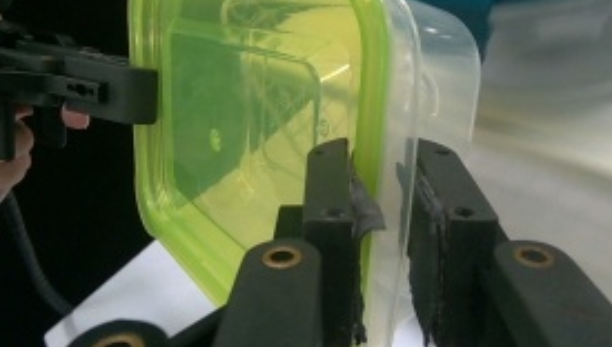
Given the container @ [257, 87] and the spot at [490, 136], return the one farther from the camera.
Of the pair the container @ [257, 87] and the spot at [490, 136], the one farther out is the spot at [490, 136].
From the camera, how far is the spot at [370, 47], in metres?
Looking through the camera, the spot at [370, 47] is about 0.088 metres away.
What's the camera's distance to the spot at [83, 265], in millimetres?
The spot at [83, 265] lies at roughly 1208 millimetres from the camera.
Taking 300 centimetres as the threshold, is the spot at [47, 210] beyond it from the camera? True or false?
False
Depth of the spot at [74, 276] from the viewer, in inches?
The estimated depth of the spot at [74, 276] from the camera is 47.3 inches.
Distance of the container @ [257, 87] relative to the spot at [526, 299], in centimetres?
The Euclidean distance from the spot at [526, 299] to the container @ [257, 87] measures 13.3 centimetres.
